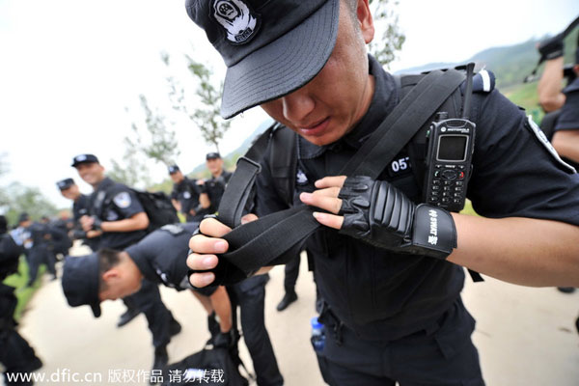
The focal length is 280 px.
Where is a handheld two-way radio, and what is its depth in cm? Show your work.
Pixel: (450, 155)
Edge pixels: (442, 206), (471, 63)
Size in pixels = √((471 − 442)² + (206 − 63)²) = 146 px
Physical size ≈ 22.1 cm
Depth = focal length × physical size ÷ size in pixels = 280 × 22.1 ÷ 146 = 42.4 cm
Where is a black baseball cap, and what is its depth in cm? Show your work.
Pixel: (82, 282)
Edge pixels: (77, 257), (95, 317)
Size in pixels = √((95 − 77)² + (317 − 257)²) = 63 px
Physical size ≈ 21.9 cm
Depth = focal length × physical size ÷ size in pixels = 280 × 21.9 ÷ 63 = 97.3 cm
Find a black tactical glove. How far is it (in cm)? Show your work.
Pixel: (395, 219)
Edge pixels: (338, 196), (455, 245)
Size in pixels = √((455 − 338)² + (245 − 196)²) = 127 px
Physical size ≈ 19.3 cm
Depth = focal length × physical size ÷ size in pixels = 280 × 19.3 ÷ 127 = 42.6 cm
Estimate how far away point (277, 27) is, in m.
0.40
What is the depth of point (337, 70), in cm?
39.8
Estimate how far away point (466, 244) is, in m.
0.41
